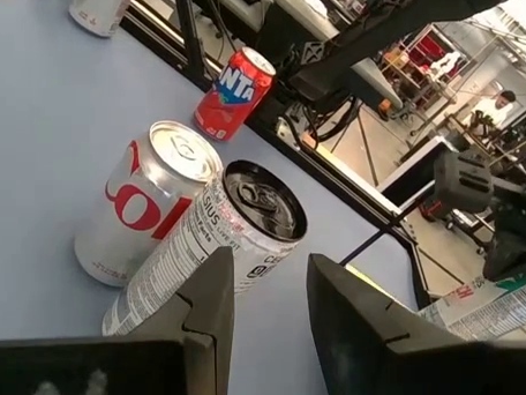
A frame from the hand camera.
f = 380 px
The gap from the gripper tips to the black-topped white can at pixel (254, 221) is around 71 mm.
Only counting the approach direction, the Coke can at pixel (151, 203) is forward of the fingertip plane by 125 mm.
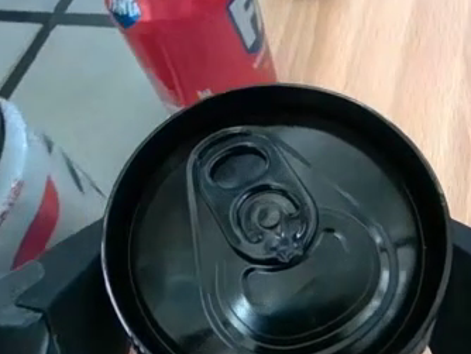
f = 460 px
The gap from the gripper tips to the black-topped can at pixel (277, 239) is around 29 mm.
